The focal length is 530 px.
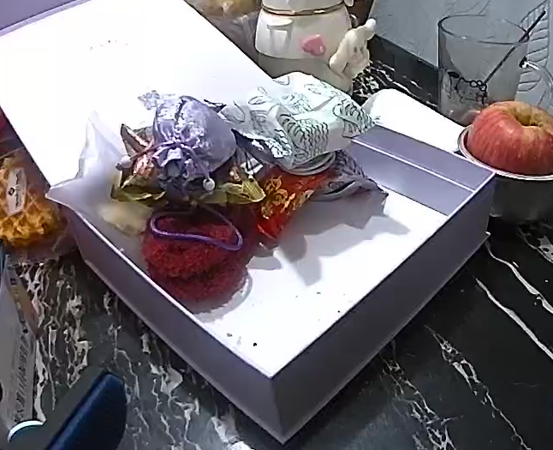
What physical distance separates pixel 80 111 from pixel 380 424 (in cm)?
32.6

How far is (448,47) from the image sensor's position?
0.433 metres

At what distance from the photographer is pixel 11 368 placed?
0.910 feet

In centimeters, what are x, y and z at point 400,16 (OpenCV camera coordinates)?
(24.5, -42.5, 99.1)

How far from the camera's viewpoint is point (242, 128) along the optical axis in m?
0.375

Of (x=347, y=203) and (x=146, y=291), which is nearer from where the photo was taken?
(x=146, y=291)

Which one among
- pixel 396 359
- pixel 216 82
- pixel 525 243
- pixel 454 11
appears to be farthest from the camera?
pixel 454 11

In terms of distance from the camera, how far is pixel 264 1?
47.5 centimetres

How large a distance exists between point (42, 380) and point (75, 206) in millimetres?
118

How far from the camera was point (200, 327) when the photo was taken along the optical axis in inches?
10.34

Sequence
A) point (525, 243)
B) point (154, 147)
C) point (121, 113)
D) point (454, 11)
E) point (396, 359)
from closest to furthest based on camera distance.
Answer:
point (396, 359)
point (154, 147)
point (525, 243)
point (121, 113)
point (454, 11)

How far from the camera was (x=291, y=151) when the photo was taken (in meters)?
0.344

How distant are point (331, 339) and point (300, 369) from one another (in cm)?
2.2

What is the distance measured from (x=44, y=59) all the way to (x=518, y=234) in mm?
432

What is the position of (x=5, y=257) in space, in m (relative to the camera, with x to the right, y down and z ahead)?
(-0.180, 0.021, 0.314)

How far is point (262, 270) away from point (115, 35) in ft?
0.900

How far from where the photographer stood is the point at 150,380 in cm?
30.6

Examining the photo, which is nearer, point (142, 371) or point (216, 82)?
point (142, 371)

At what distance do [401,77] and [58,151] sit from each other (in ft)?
1.363

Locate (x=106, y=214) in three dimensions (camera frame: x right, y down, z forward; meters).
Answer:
(-0.119, -0.007, 0.355)

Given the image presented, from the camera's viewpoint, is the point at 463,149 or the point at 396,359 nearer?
the point at 396,359

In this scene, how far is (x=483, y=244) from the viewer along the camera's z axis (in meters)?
0.369

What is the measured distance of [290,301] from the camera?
34.1 cm
